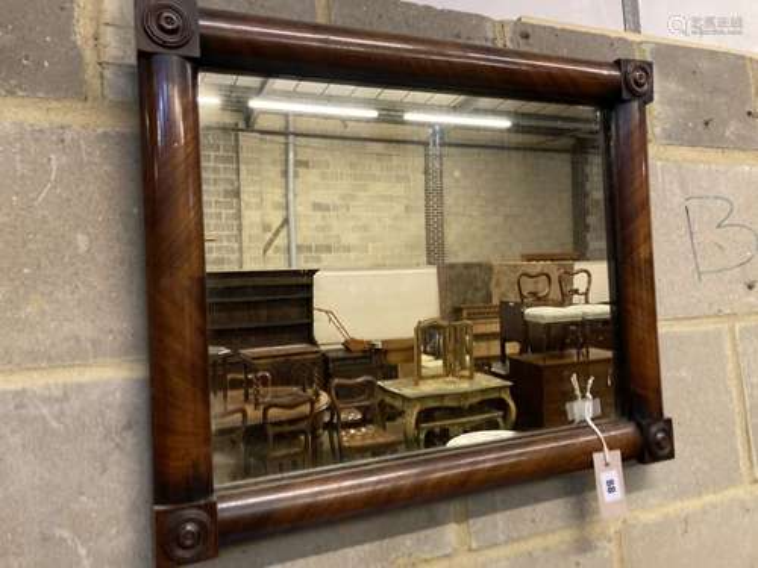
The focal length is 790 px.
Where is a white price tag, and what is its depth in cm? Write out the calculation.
Location: (610, 483)
Opposite edges: (610, 452), (613, 517)
Size in pixels = sqrt((613 - 610)**2 + (517 - 452)**2) = 65 px
True size ~ 7.8 cm
Depth = focal length * true size / size in pixels = 790 * 7.8 / 65 = 94.8 cm
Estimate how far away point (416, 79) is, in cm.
88.6
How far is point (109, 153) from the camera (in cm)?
79.3
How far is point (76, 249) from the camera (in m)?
0.778
